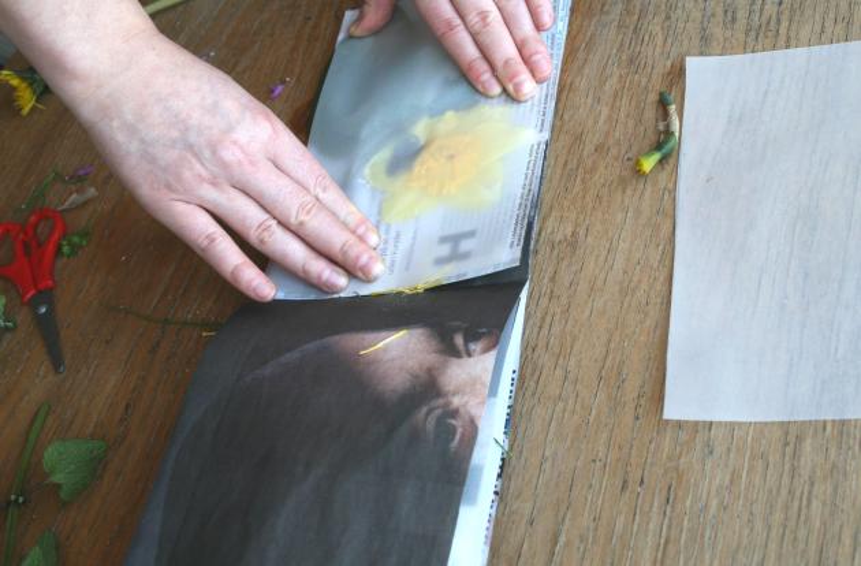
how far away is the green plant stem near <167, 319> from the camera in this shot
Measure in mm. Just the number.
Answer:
778
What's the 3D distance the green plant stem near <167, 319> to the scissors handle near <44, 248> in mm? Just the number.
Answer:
110
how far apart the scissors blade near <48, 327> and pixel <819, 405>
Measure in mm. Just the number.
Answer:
470
